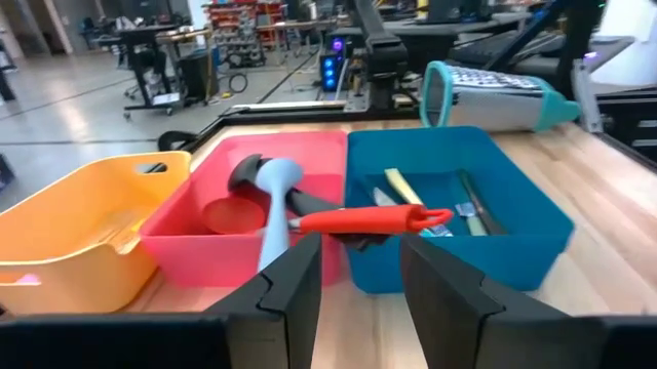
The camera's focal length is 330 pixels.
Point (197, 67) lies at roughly 326.0 cm from the camera.
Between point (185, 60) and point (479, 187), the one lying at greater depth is point (185, 60).
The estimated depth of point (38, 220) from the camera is 33.1 cm.
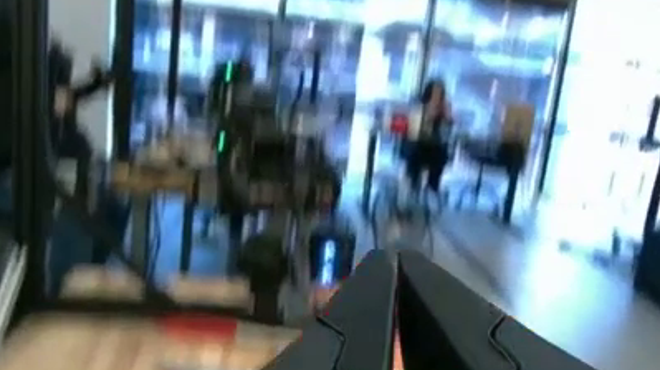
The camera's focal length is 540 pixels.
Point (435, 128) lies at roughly 432.1 cm from the camera.
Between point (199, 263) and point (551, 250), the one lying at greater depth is point (551, 250).
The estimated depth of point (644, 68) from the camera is 421.8 cm.
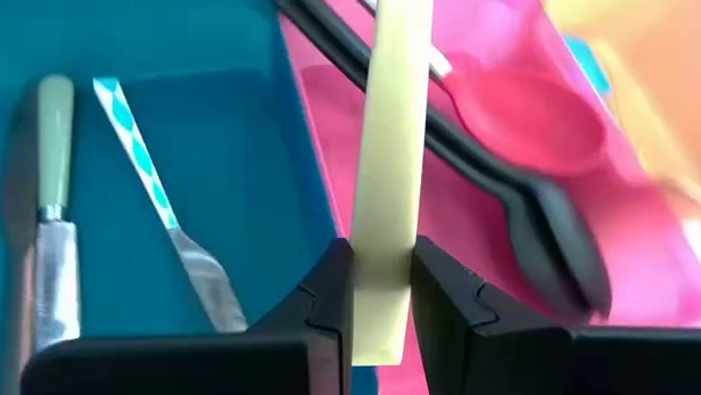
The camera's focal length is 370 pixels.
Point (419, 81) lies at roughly 9.8 cm from the camera.
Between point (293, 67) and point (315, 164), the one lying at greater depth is point (293, 67).
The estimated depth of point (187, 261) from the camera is 21.3 cm.
